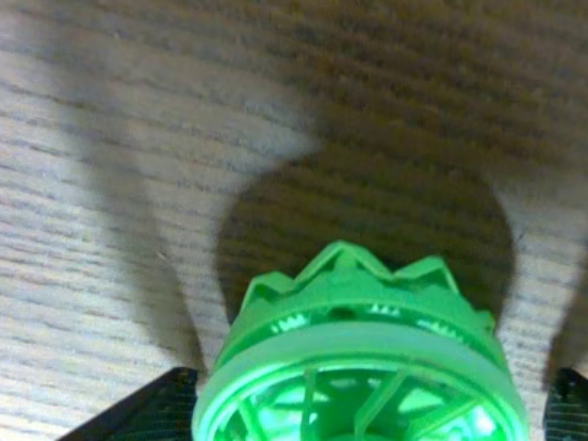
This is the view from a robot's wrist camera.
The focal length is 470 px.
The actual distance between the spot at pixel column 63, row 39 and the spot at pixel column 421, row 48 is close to 1.9 inches.
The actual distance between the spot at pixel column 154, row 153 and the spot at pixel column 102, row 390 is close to 2.4 inches.
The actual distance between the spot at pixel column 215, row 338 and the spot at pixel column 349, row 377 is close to 1.6 inches.
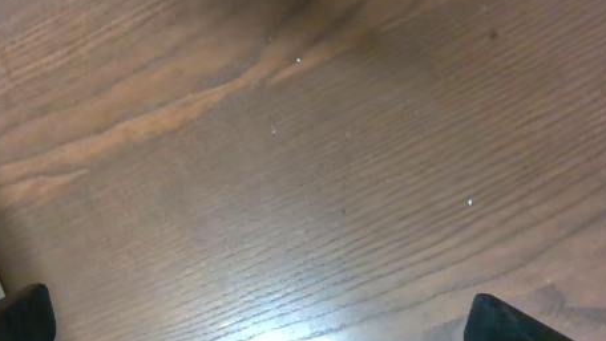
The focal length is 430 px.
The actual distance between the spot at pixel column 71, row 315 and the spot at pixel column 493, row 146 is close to 11.9 inches.
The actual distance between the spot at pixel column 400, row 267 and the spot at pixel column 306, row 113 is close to 4.5 inches.
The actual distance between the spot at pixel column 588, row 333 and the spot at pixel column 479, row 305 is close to 9.0 inches.
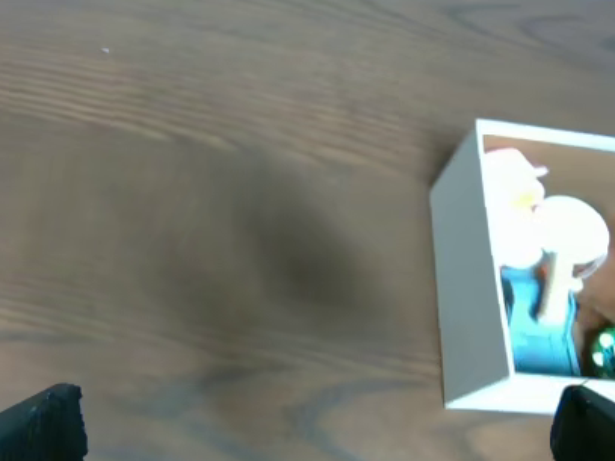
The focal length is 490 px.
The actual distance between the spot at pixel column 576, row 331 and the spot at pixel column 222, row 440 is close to 11.2 inches.
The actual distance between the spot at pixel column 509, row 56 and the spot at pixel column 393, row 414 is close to 16.4 inches.
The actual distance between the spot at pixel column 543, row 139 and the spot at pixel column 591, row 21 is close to 13.7 inches.
